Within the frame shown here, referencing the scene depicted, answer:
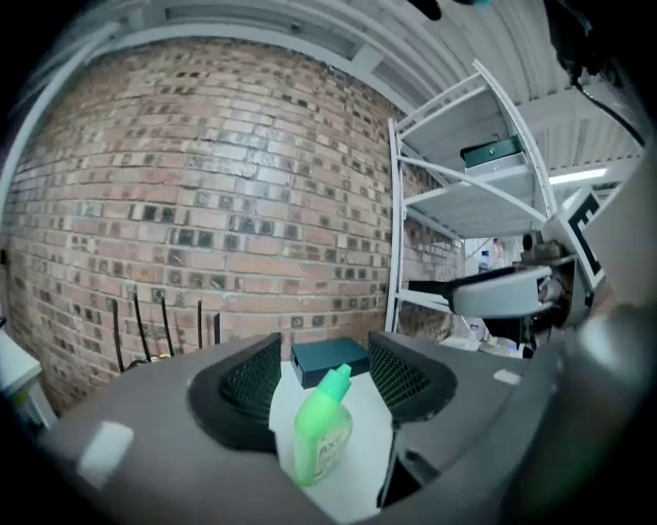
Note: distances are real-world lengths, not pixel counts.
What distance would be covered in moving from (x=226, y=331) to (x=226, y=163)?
54.3 cm

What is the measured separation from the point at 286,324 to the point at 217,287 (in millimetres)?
255

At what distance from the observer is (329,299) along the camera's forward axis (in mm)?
572

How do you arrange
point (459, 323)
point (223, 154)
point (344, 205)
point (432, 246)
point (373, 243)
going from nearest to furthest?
1. point (223, 154)
2. point (344, 205)
3. point (373, 243)
4. point (432, 246)
5. point (459, 323)

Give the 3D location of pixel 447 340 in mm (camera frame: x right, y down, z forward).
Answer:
(955, 654, 983)

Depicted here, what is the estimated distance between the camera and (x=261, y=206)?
466 millimetres

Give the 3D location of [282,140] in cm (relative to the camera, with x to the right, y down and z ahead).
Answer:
(-17.2, -45.3, 49.1)

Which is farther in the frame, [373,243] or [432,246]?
[432,246]

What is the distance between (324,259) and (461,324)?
146.2 cm

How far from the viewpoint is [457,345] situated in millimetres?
897

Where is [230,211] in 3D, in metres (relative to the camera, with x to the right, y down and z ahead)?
(-0.302, -0.150, 0.422)

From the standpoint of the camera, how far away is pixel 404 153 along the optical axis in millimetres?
816

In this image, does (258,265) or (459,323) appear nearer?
(258,265)

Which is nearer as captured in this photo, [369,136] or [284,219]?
[284,219]

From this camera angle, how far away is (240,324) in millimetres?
430

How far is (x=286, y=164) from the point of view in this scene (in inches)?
19.74

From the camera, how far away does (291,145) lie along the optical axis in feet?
1.66

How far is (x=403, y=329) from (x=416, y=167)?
1.06 metres

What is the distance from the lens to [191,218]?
0.37 m

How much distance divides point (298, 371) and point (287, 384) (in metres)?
0.05

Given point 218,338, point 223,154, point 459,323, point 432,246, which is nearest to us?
point 218,338

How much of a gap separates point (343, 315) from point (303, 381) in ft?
0.97

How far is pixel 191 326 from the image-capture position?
1.178 ft
